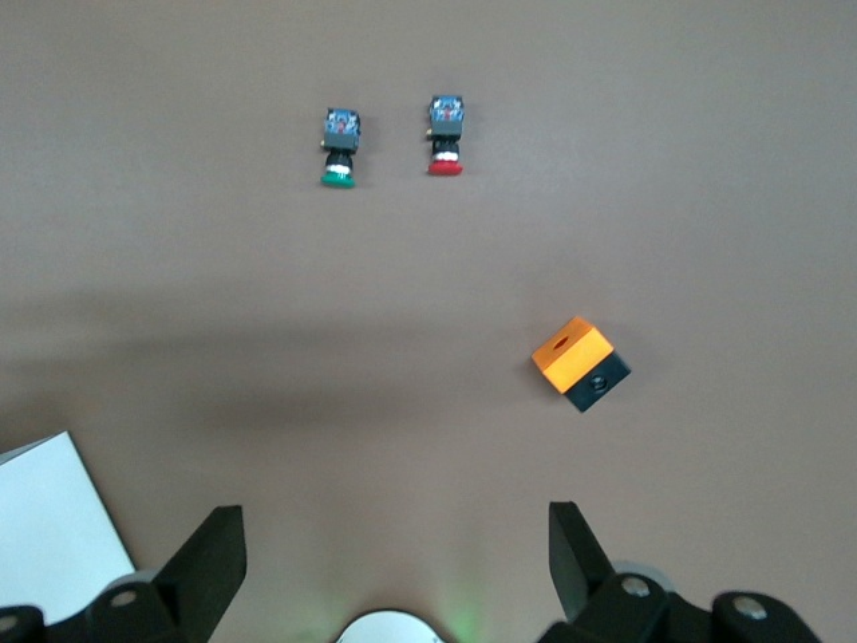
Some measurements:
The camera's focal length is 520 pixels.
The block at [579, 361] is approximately 89 millimetres in width.
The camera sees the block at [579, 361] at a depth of 546 millimetres.
